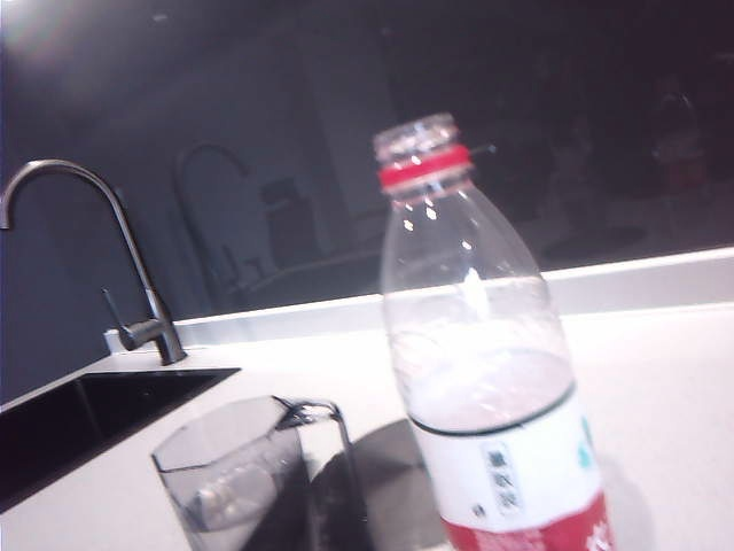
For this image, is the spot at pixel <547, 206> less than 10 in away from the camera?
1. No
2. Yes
1.
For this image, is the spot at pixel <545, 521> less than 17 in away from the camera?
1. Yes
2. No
1.
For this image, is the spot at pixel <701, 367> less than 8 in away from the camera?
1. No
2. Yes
1.
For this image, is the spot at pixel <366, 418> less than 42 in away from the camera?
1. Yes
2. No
1.
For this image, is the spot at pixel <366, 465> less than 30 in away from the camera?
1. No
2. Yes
2.
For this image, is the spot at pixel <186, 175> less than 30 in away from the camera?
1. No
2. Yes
1.
